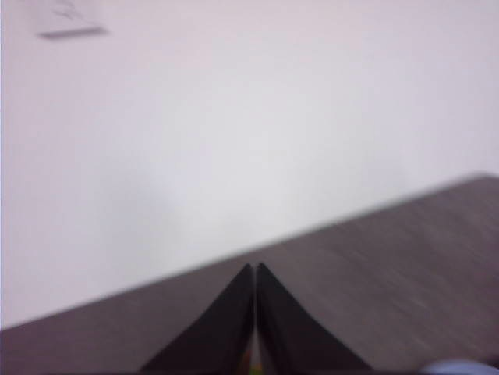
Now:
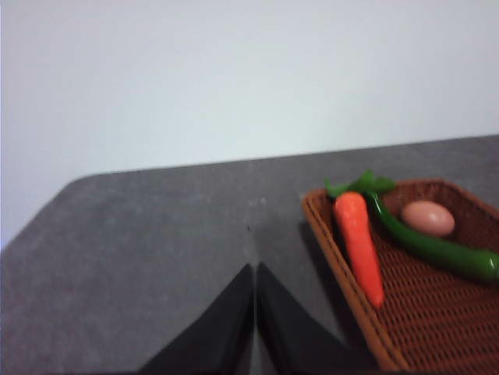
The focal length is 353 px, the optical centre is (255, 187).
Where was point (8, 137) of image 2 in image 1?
out of view
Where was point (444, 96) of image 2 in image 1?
[305, 197]
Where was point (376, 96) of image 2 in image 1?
[247, 209]
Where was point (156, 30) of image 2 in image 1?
out of view
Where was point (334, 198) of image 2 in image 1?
out of view
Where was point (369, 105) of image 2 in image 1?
[241, 217]
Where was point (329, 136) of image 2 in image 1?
[208, 249]
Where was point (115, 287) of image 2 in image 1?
out of view
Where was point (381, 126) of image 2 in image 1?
[255, 230]
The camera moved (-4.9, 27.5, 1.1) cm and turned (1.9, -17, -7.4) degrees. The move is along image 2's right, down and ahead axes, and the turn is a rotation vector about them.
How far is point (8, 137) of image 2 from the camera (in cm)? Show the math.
In image 1: out of view, so can't triangulate
Depth by eye: about 68.7 cm
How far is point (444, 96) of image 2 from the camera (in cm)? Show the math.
In image 1: (305, 197)
Lens distortion: small
Without the rotation = (305, 197) rotated by (-1.9, 17, 7.4) degrees = (417, 224)
Disparity in y = 224 - 96 = 128 px
Pixels from centre = 224 - 187 = 37 px
Depth = (focal length * move down - pixels from centre * move ahead) / disparity = (353 * 27.5 - 37 * 1.1) / 128 = (9707.5 - 40.7) / 128 = 9666.8 / 128 = 75.5 cm
